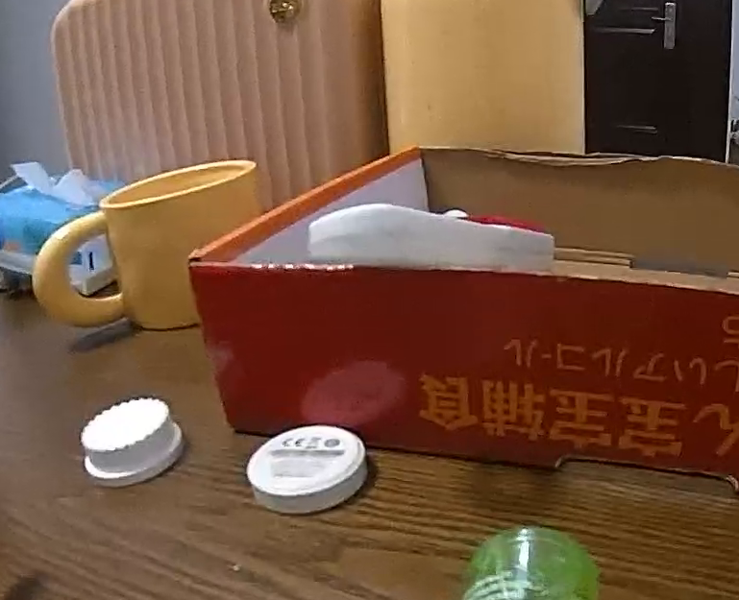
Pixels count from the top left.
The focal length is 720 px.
> Estimate the camera's range to the point at <116, 398>. (in cm) Just the number.
33.4
> Estimate the camera's range to the point at <612, 525>. (in cm) Just the number.
20.0
> Estimate the camera's range to the point at <673, 63>. (in cm) Just the number.
413.7
> Estimate the camera's range to the point at <226, 379>. (in cm) Just the number.
27.3
> Estimate the camera's range to the point at <303, 143>. (in cm) Just the number.
52.2
> Estimate the camera's range to the point at <295, 219>. (in cm) Just the number.
32.1
